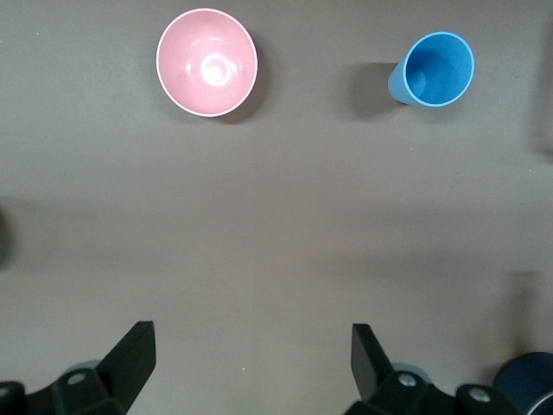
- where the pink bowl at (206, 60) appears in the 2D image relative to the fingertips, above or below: above
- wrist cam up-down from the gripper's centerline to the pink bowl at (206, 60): up: 0.24 metres
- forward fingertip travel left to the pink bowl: 0.35 metres
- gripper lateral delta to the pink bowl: left: 0.09 metres
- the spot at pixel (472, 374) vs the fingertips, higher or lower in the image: lower
